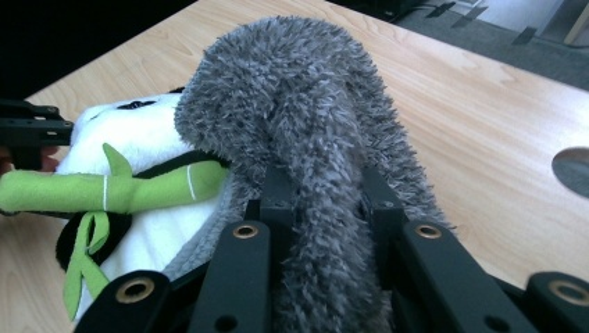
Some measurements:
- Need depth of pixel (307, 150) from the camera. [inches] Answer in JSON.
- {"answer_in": 3.3}
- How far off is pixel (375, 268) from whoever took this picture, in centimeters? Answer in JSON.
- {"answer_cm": 7.6}
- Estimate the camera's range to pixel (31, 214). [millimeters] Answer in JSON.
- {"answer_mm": 295}
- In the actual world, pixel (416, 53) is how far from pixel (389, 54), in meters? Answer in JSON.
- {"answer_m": 0.028}
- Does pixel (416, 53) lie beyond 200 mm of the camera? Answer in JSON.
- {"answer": true}
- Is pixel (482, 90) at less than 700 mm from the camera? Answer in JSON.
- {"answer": true}
